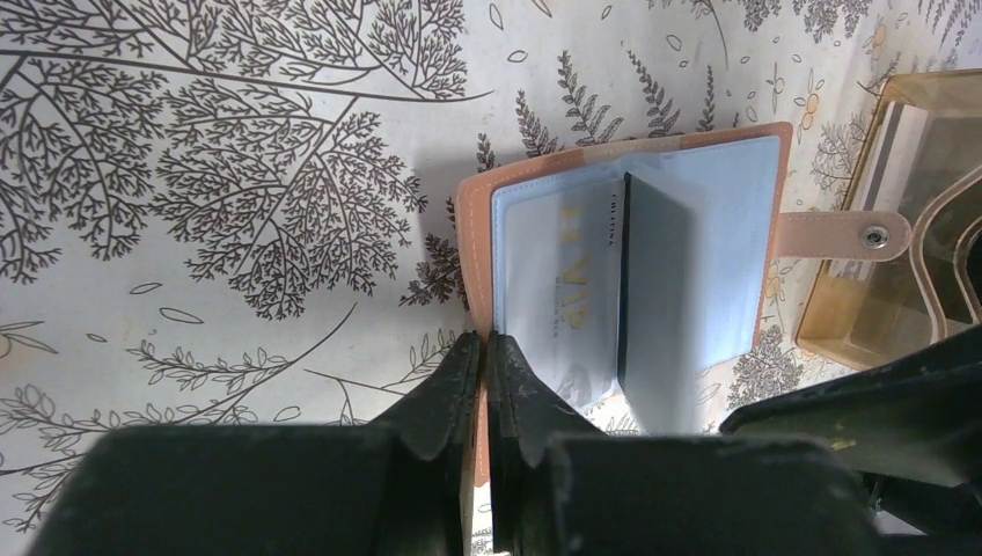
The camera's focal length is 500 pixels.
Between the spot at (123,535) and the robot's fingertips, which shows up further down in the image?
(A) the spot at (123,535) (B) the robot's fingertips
(A)
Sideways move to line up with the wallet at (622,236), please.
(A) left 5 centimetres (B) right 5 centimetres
(B)
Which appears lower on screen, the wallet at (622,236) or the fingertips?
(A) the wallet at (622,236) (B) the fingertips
(B)
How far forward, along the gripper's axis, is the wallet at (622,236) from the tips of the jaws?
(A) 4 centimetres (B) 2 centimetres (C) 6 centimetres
(A)
